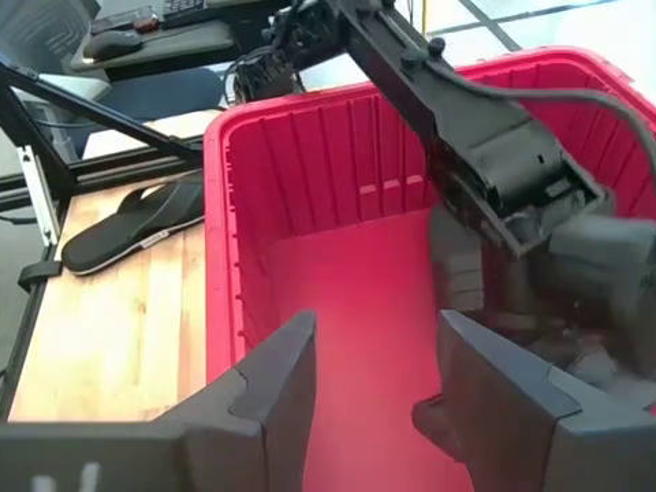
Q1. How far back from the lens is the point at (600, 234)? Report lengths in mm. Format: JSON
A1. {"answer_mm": 226}

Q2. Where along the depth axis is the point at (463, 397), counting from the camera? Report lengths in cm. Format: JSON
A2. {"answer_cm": 8.8}

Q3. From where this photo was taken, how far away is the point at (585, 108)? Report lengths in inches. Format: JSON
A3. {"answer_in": 18.9}

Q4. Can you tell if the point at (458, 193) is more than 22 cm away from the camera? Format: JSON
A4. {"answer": true}

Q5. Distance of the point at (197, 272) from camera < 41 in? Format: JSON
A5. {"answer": true}

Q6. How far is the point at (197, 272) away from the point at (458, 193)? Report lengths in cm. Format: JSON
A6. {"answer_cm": 42.7}

